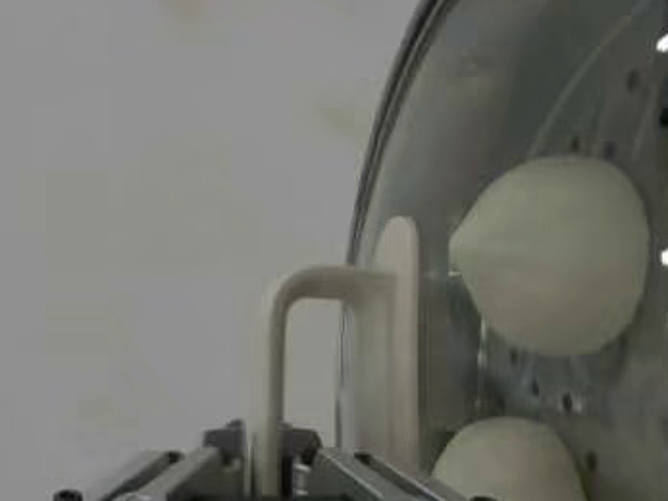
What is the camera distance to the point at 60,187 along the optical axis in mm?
559

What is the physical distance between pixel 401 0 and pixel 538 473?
0.62 m

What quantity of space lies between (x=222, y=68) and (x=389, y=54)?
0.18m

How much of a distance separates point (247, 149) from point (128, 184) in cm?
12.1

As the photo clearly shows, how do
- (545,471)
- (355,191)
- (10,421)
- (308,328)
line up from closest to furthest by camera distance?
(545,471) < (10,421) < (308,328) < (355,191)

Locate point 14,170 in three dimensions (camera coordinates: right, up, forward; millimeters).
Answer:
(-297, 75, 557)

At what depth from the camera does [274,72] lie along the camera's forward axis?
0.68 meters

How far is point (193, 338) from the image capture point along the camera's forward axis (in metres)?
0.52

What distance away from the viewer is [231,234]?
1.878 feet

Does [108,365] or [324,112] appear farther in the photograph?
[324,112]

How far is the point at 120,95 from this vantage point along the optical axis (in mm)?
630

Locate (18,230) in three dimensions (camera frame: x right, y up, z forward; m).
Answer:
(-0.280, 0.019, 0.530)

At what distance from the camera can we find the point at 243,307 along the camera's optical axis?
1.775 ft

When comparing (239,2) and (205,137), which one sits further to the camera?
(239,2)

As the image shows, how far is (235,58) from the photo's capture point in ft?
2.23

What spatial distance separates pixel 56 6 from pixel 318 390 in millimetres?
504

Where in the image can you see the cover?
(378, 357)

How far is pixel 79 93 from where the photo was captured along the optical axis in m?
0.62
